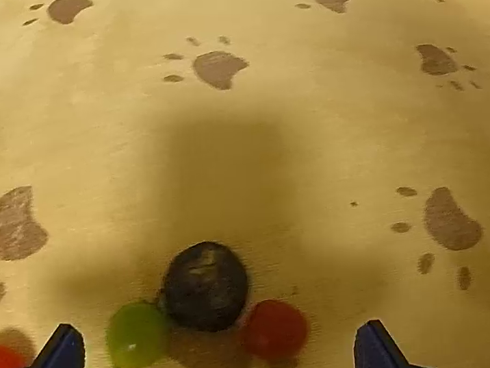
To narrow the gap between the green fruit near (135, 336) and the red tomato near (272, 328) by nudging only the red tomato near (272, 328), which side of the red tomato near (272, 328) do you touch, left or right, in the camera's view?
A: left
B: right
B
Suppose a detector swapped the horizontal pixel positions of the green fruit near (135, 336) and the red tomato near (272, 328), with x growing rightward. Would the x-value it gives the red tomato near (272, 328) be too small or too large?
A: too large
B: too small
B
